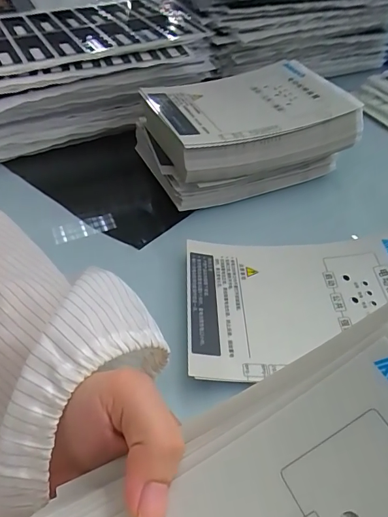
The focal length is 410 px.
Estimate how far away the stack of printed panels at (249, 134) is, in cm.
43.3
